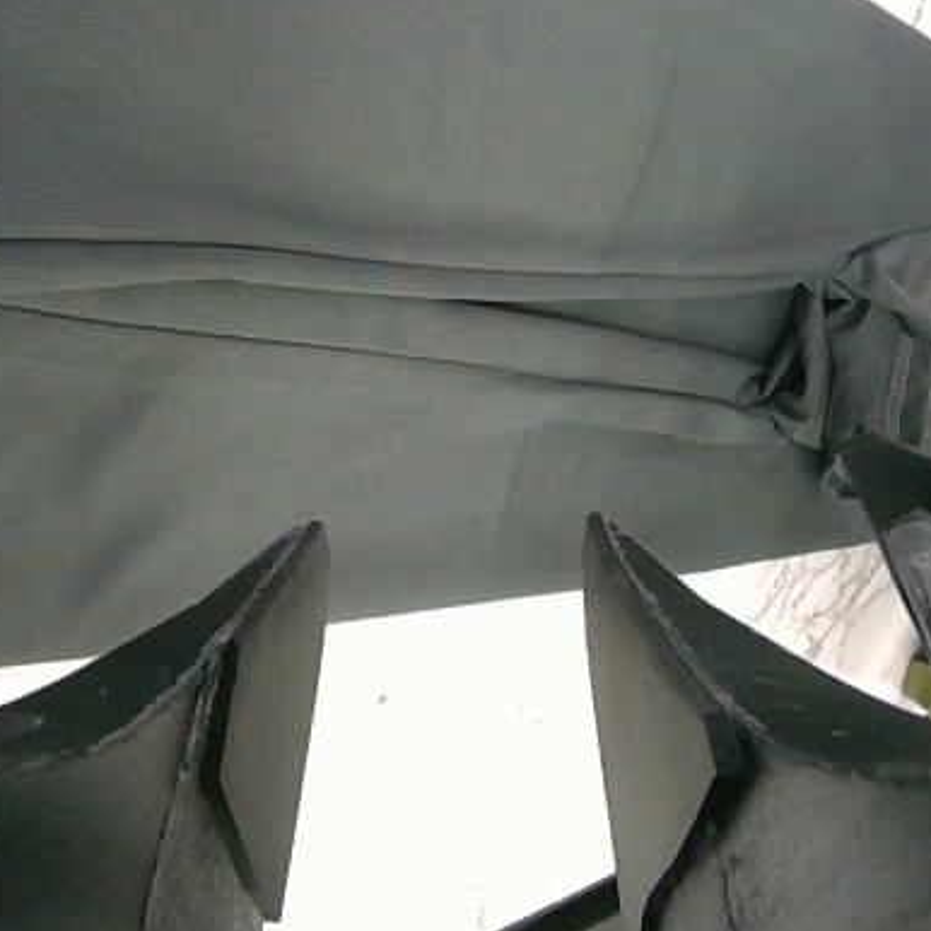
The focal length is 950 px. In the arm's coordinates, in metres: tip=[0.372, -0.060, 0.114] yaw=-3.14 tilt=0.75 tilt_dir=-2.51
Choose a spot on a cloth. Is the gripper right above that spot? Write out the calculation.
Cloth: pixel (160, 198)
Where the gripper would land: (194, 346)
Gap right in the picture ≈ -0.003 m
Gap up in the picture ≈ 0.035 m
Picture right, in the arm's axes = (cos(yaw), sin(yaw)) = (cos(-3.14), sin(-3.14)) = (-1.000, -0.002)
Picture up, in the arm's axes = (-sin(yaw), cos(yaw)) = (0.002, -1.000)
Move = gap right × picture right + gap up × picture up = -0.003 × (-1.000, -0.002) + 0.035 × (0.002, -1.000) = (0.003, -0.035) m
Goal = tip + move = (0.372, -0.060) + (0.003, -0.035) = (0.375, -0.095) m
Length of the move = √(0.003² + (-0.035)²) = 0.035 m
Lined up (within 0.02 m)? 0.035 ≥ 0.02, so no
